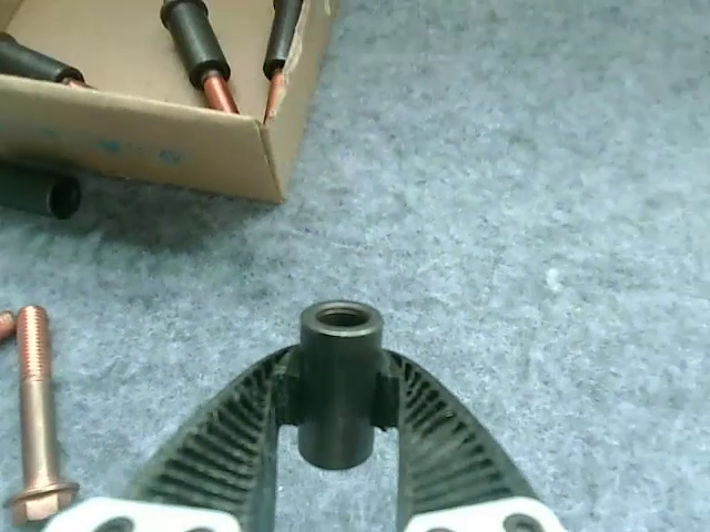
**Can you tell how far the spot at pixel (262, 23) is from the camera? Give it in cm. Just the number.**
23.6

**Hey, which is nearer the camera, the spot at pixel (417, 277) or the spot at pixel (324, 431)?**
spot at pixel (324, 431)

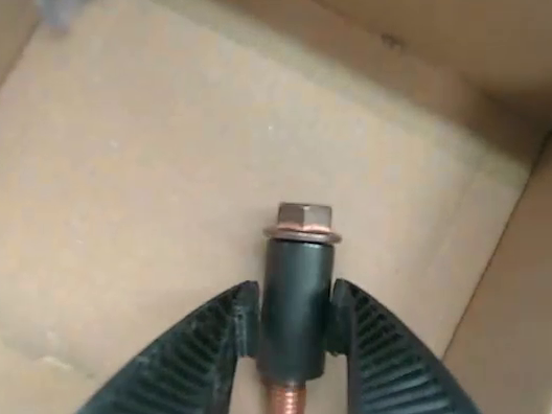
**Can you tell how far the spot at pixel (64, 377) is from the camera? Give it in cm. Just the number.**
13.6

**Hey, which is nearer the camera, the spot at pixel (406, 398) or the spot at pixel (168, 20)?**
spot at pixel (406, 398)

